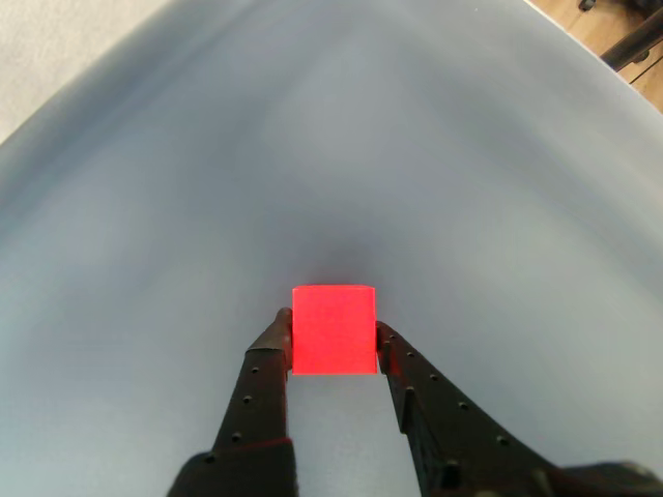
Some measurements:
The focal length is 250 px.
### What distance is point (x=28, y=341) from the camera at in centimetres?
14.0

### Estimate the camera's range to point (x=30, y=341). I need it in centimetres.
14.0

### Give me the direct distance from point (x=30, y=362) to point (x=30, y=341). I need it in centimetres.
1.2

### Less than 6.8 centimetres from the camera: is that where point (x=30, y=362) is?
no

